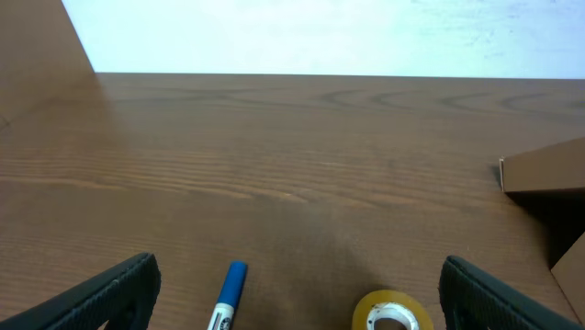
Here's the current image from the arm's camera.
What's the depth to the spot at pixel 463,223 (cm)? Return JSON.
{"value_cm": 29.3}
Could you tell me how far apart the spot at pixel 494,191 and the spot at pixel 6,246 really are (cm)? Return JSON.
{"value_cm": 51.1}
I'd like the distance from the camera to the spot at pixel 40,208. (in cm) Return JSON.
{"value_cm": 33.8}
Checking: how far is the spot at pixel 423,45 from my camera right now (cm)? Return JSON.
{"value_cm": 51.7}
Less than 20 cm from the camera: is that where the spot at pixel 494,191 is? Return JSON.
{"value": false}
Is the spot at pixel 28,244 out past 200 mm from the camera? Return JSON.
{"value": true}
